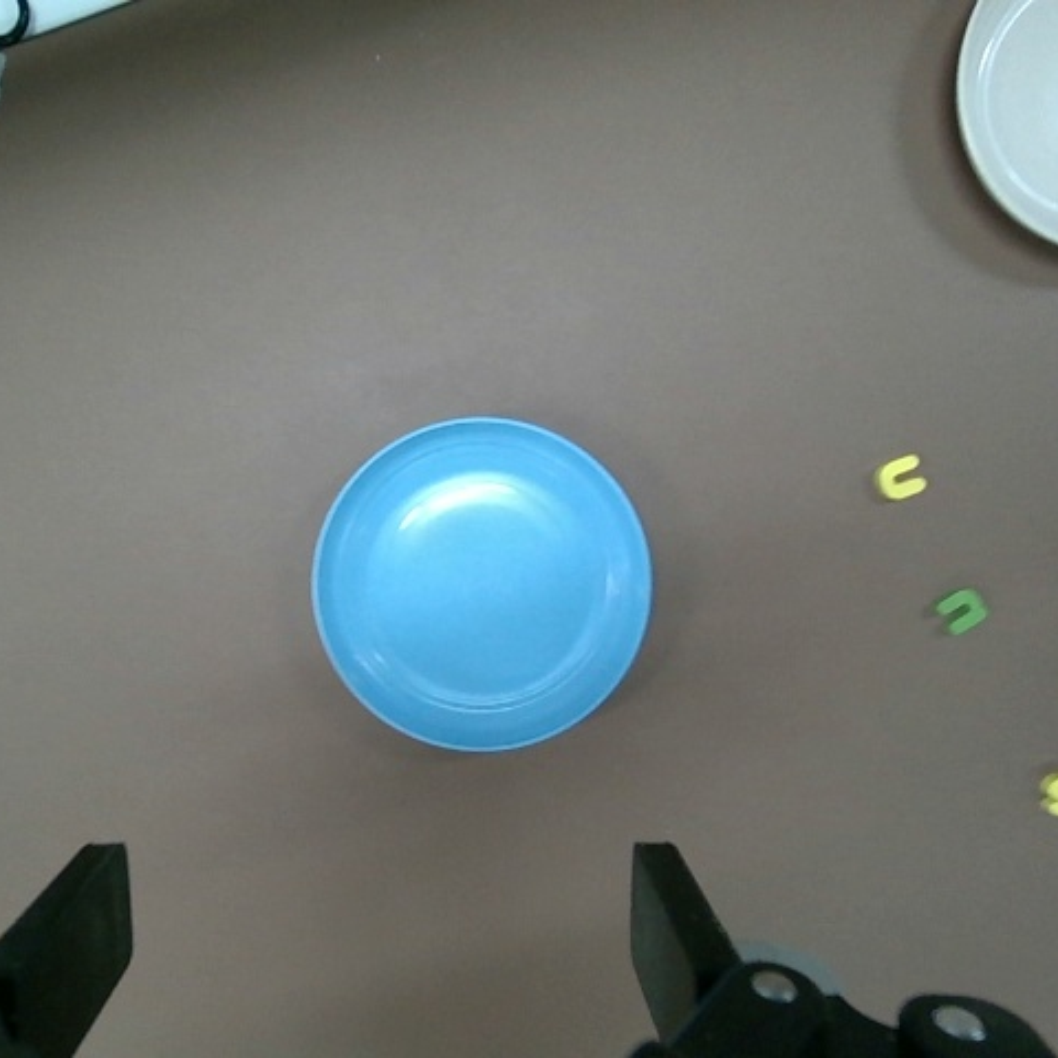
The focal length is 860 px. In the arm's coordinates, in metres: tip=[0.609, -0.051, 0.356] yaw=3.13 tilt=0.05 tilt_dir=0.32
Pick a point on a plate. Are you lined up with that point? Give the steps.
Plate: at (481, 567)
Spot straight below the gripper: (446, 579)
Offset right in the picture: about 0.021 m
Offset up in the picture: about 0.006 m
Picture right, in the arm's axes = (cos(yaw), sin(yaw)) = (cos(3.13), sin(3.13)) = (-1.000, 0.012)
Picture up, in the arm's axes = (-sin(yaw), cos(yaw)) = (-0.012, -1.000)
Move = offset right * picture right + offset up * picture up = 0.021 * (-1.000, 0.012) + 0.006 * (-0.012, -1.000) = (-0.021, -0.006) m
Goal = tip + move = (0.609, -0.051) + (-0.021, -0.006) = (0.588, -0.057) m
Distance to move = sqrt((-0.021)^2 + (-0.006)^2) = 0.022 m
Lined up (within 0.02 m)? 0.022 >= 0.02, so no
